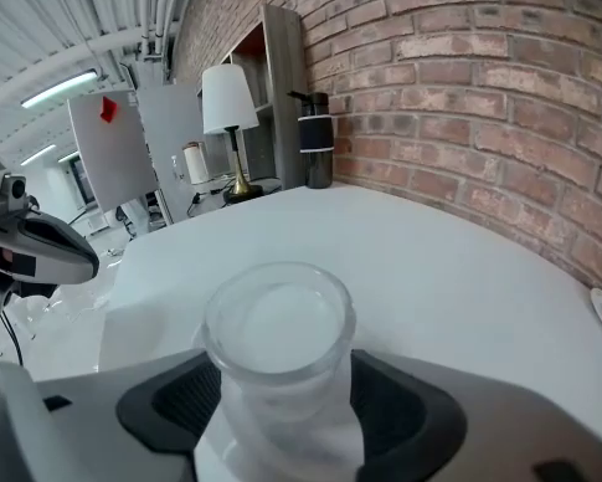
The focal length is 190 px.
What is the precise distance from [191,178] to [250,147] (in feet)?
1.361

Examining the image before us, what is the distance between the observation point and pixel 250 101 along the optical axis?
16.97 inches

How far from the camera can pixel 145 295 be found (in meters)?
0.178

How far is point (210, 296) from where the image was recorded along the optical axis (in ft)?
0.589

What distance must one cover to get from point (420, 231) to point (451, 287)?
130 millimetres

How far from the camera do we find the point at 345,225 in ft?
1.025

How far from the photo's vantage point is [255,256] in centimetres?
24.2

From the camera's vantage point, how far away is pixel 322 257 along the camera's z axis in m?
0.235

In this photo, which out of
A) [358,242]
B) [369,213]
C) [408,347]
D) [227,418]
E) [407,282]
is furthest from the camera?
[369,213]

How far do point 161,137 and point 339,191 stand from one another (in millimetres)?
1402

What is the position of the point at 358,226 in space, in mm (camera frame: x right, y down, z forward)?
(94, -24, 307)

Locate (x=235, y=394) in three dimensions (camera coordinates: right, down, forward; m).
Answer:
(-0.045, 0.110, 0.105)

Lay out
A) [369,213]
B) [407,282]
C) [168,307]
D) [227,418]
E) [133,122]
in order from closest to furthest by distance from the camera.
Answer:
[227,418] → [168,307] → [407,282] → [369,213] → [133,122]

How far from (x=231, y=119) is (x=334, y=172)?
1.087 ft

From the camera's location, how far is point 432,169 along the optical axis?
0.353 m

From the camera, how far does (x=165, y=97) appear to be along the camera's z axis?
0.990 m

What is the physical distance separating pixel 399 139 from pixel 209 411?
522 millimetres

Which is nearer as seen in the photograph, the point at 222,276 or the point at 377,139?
the point at 222,276

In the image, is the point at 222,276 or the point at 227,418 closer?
the point at 227,418

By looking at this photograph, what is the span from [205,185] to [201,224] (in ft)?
1.803

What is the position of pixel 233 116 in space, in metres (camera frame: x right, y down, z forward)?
(-0.159, -0.317, 0.413)

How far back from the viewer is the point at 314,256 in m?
0.237

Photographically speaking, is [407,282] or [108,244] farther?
[108,244]
